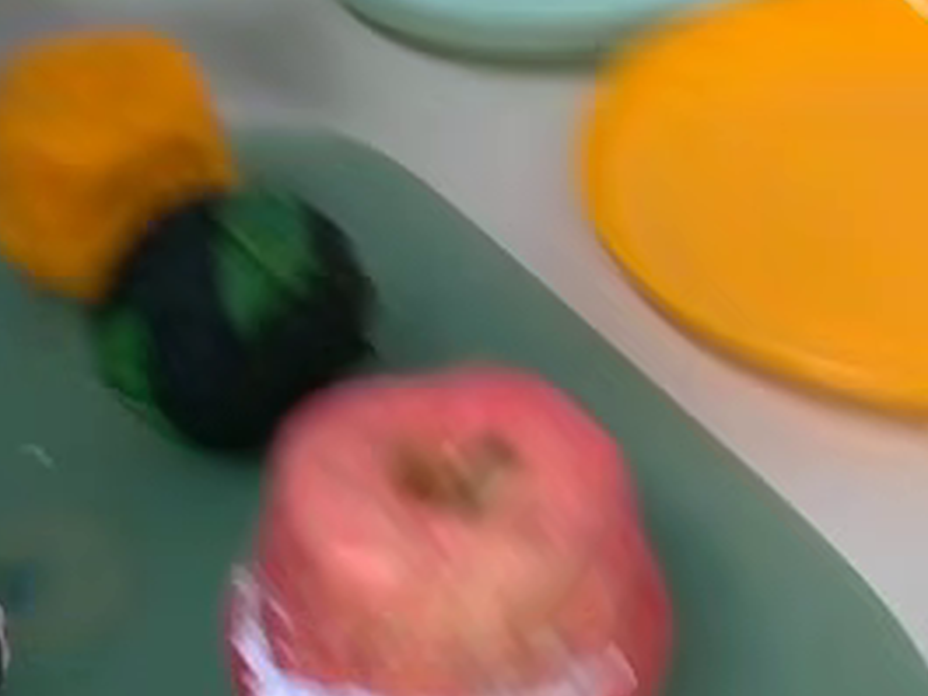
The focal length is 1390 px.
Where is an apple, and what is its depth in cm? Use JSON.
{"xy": [449, 596], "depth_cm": 21.0}
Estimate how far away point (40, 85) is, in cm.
34.2
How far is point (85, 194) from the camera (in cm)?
32.9
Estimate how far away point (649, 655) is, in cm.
23.1
